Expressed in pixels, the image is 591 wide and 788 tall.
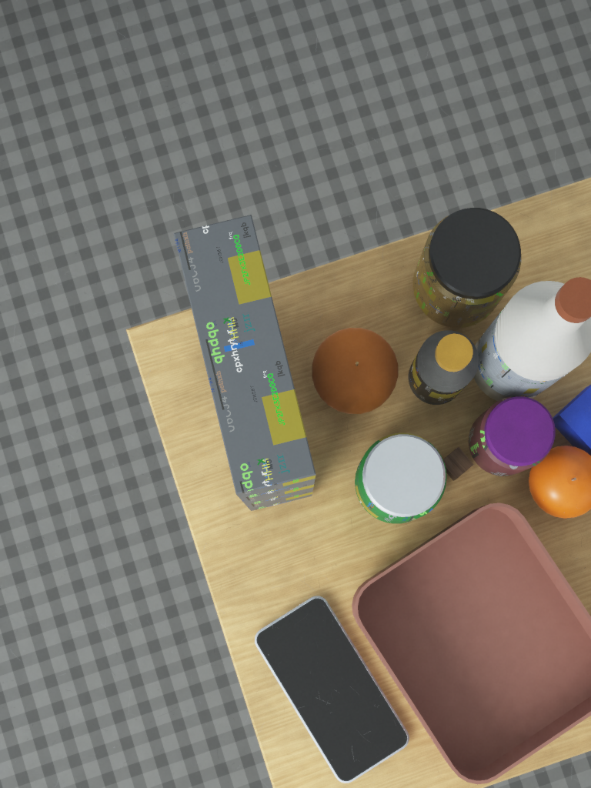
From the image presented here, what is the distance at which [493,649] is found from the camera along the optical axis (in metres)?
1.176

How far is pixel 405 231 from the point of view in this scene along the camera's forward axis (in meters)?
2.152

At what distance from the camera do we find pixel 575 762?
6.687 ft

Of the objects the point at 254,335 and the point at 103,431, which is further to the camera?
the point at 103,431

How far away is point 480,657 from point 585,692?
100 millimetres

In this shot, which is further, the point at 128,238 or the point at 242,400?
the point at 128,238

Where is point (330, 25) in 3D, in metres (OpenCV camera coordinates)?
(0.060, -0.628, 2.200)

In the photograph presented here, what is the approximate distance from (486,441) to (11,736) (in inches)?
48.35

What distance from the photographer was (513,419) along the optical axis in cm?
110.1

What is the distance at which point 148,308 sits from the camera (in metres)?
2.136

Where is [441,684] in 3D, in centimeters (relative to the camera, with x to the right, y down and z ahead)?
(13.2, 26.3, 117.2)

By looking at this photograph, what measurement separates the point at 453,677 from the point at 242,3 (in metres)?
1.406

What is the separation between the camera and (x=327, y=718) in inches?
45.79

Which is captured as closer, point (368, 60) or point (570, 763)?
point (570, 763)

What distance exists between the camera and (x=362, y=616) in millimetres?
1180

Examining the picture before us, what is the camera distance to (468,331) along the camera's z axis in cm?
121.8

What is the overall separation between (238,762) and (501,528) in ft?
3.295
